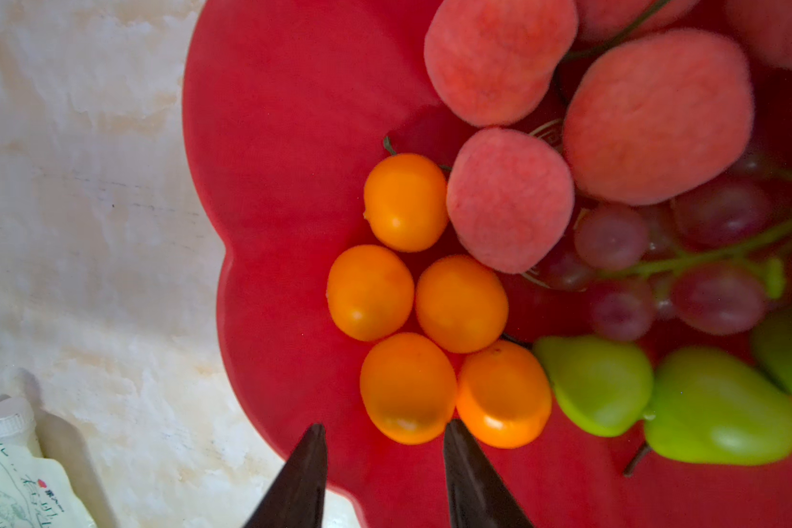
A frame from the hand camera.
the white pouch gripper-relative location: Left 29.9 centimetres, then down 19.8 centimetres, then forward 8.6 centimetres.
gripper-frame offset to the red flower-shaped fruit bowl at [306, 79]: Left 2.5 centimetres, then up 8.8 centimetres, then forward 6.3 centimetres.
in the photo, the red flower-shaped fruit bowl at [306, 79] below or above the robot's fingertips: Above.
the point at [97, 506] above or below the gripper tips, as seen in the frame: Below.
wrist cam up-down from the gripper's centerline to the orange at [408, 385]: Up 0.8 centimetres.
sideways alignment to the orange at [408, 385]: Right 0.8 centimetres.
